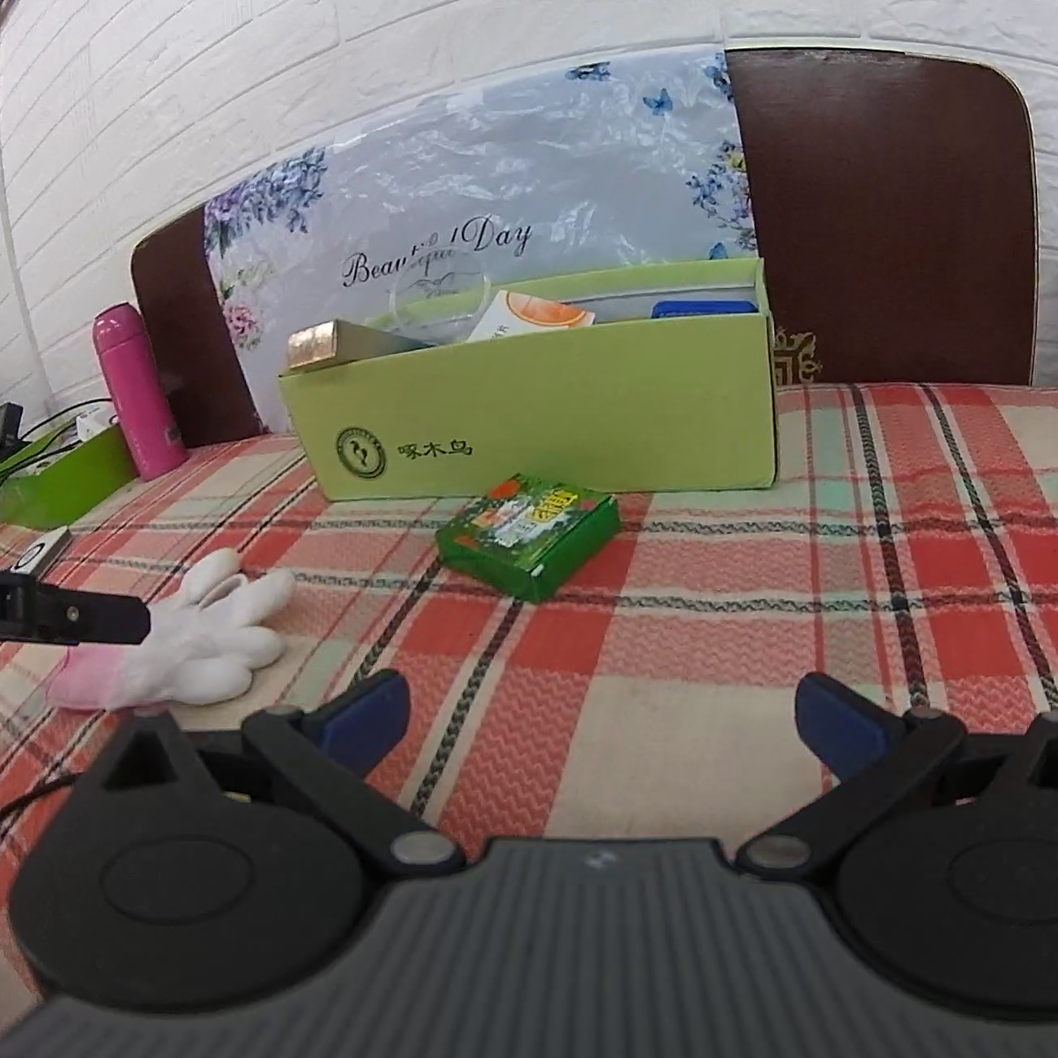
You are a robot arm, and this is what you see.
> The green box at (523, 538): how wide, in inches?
Around 2.5 inches, I'd say.
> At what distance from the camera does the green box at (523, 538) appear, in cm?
Around 25.6 centimeters.
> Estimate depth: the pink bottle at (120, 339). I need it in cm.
About 46.5 centimeters.
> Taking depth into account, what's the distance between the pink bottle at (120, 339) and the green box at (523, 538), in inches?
It's about 21.8 inches.
